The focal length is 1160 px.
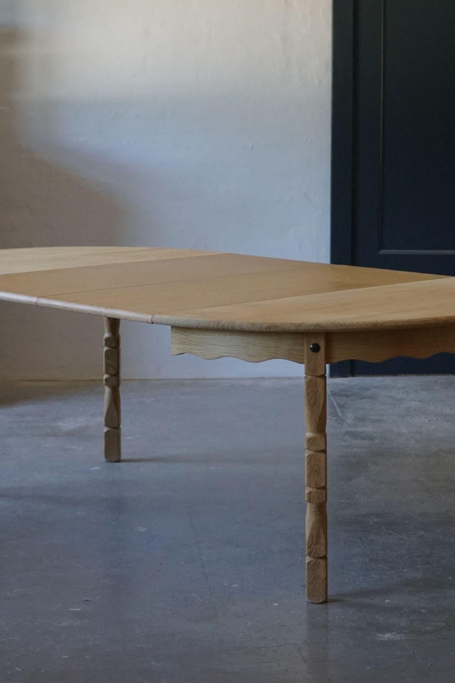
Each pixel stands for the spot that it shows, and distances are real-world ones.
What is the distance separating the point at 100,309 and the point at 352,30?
3.14m

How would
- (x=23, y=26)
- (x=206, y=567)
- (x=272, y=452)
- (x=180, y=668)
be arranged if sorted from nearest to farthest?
(x=180, y=668) → (x=206, y=567) → (x=272, y=452) → (x=23, y=26)

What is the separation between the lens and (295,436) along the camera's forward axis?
183 inches

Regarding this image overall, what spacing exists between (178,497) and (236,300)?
3.31 feet

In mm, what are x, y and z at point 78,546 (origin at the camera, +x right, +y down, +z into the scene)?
(-441, 607, 3448)

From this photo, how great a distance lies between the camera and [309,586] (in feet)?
9.96

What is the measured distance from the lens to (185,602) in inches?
120

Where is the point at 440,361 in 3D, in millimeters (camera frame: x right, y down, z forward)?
(1070, 98, 5870)

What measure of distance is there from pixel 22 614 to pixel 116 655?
1.17 feet

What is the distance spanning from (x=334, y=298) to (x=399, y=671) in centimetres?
100

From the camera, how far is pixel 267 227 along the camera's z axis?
18.9 feet

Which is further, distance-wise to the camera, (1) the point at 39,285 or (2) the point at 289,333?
(1) the point at 39,285

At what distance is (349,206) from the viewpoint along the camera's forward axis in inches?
225

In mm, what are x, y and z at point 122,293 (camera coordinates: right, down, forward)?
(-293, -135, 3231)

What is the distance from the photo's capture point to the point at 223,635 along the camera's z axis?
283cm

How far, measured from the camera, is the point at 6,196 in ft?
18.5

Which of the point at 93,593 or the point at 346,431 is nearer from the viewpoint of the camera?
the point at 93,593

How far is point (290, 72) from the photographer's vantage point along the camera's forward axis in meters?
5.66

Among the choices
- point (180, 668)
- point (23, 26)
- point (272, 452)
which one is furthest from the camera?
point (23, 26)

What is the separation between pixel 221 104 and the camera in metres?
5.65

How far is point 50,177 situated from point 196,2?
3.61ft

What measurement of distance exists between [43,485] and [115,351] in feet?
1.77

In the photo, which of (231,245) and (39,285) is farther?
(231,245)
